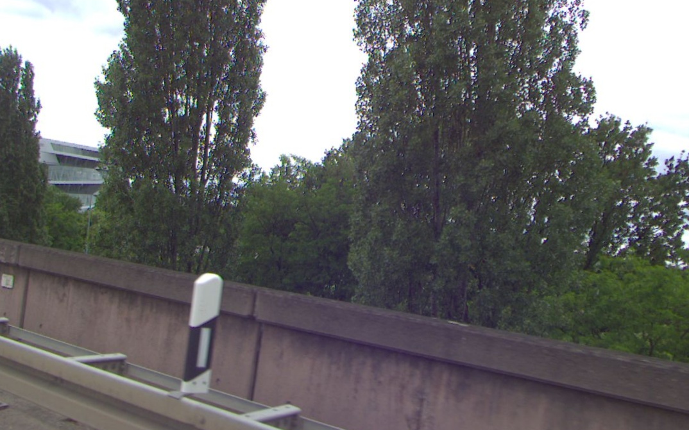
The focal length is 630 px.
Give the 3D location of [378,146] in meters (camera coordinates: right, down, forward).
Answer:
(0.73, -1.44, 13.96)

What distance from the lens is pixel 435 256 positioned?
43.7ft

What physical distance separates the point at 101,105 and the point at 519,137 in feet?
52.0

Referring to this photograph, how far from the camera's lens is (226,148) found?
22106 mm

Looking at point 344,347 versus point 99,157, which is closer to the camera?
point 344,347

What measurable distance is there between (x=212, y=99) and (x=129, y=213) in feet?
17.8

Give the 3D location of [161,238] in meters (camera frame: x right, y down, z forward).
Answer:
(-5.80, 0.74, 20.18)

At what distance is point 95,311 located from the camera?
5502 millimetres

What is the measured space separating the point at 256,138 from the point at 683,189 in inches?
672

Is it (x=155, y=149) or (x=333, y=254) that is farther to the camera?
(x=333, y=254)

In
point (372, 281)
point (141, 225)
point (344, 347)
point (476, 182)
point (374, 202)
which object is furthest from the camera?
point (141, 225)

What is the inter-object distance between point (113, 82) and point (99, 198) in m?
4.56

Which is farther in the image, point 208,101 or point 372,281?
point 208,101

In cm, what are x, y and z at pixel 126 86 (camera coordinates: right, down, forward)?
(-704, -397, 2083)

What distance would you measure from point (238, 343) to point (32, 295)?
276 cm

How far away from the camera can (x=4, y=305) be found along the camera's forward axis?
637 cm

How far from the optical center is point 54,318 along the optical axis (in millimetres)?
5824

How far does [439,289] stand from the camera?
1334 centimetres

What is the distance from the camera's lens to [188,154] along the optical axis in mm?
25047

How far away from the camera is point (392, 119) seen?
13913 millimetres

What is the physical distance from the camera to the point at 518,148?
13.5 meters

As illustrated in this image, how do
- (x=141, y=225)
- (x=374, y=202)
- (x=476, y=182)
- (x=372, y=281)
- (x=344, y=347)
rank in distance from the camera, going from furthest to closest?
1. (x=141, y=225)
2. (x=374, y=202)
3. (x=372, y=281)
4. (x=476, y=182)
5. (x=344, y=347)

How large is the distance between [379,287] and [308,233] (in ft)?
48.3
